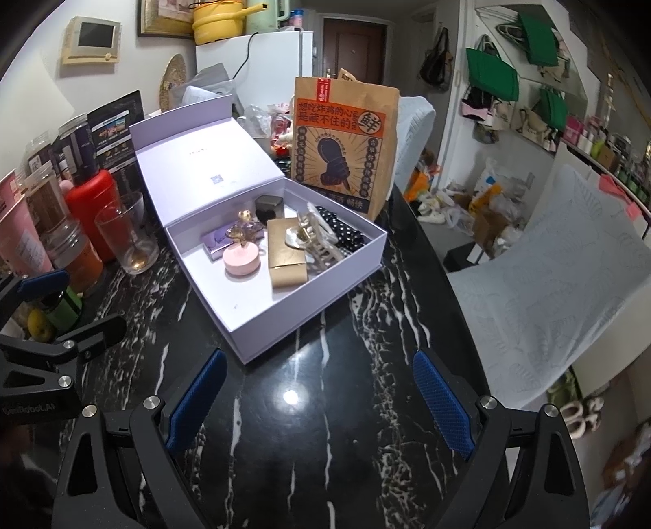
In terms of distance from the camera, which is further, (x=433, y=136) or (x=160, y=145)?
(x=433, y=136)

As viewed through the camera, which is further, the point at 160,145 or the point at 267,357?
the point at 160,145

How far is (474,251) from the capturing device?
130.0 centimetres

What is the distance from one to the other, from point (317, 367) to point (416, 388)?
105 mm

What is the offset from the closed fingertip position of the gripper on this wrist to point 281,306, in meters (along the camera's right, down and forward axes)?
(-0.038, -0.010, 0.103)

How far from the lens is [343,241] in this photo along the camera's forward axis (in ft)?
1.065

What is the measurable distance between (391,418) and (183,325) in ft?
0.832

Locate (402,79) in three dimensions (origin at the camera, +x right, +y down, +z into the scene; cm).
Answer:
(101.6, -245.8, 226.2)

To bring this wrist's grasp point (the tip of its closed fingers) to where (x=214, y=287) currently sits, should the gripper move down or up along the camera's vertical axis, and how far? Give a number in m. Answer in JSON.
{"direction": "up", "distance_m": 0.023}

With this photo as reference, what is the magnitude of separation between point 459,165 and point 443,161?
164 mm

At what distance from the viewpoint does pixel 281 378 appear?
9.16 inches

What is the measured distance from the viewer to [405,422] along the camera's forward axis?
0.201 metres

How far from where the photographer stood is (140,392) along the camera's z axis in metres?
0.203

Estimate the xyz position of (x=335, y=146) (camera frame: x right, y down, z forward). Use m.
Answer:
(0.023, -0.198, 0.341)

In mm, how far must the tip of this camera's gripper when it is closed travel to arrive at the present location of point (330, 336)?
141

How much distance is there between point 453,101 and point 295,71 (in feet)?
4.231

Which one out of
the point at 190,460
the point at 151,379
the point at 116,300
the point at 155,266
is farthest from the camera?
the point at 155,266

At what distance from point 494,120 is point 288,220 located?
6.555 feet

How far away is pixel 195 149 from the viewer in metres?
0.376

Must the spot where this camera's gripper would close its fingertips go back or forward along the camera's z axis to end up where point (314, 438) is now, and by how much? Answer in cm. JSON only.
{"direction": "forward", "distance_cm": 6.2}

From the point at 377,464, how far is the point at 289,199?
412 millimetres

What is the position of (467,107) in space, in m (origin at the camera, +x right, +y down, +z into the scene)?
(1.050, -1.219, 1.249)

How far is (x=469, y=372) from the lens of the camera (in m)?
0.232

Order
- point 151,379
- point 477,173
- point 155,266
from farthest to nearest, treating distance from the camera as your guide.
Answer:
1. point 477,173
2. point 155,266
3. point 151,379

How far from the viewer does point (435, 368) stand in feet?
0.293

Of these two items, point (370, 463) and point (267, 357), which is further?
point (267, 357)

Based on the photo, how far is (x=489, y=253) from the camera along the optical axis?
4.438 ft
